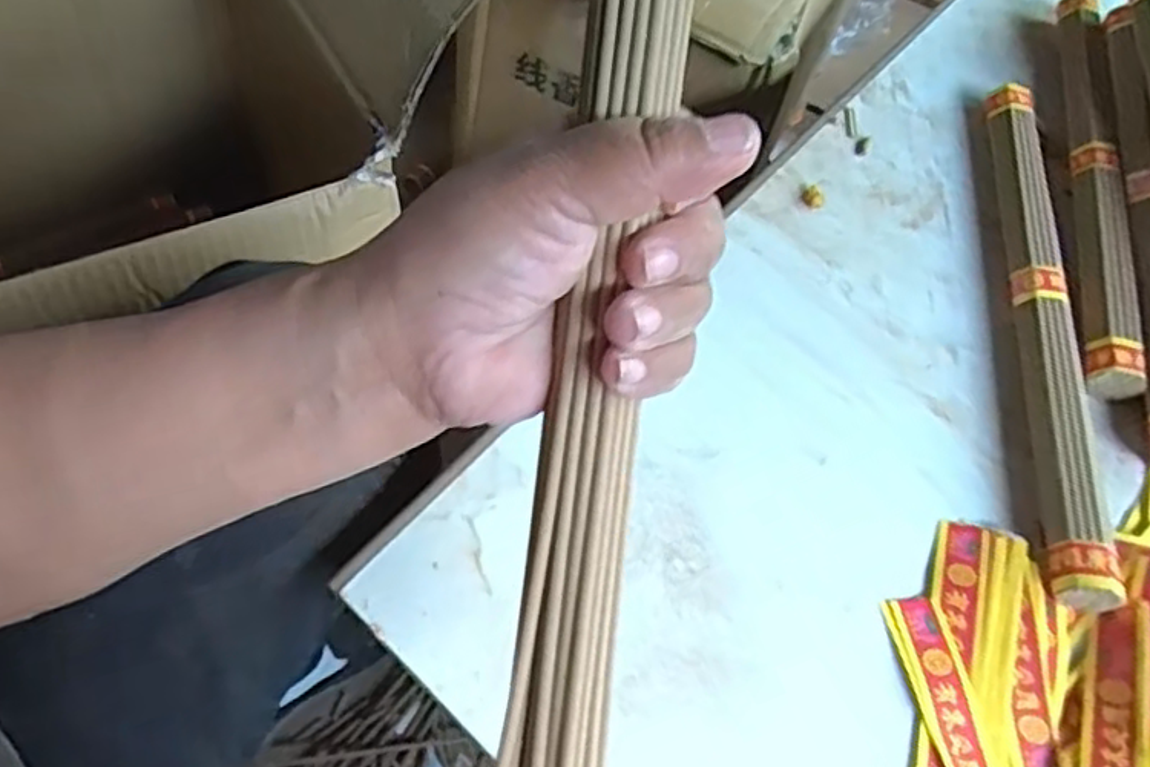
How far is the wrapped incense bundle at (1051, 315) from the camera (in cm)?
46.7
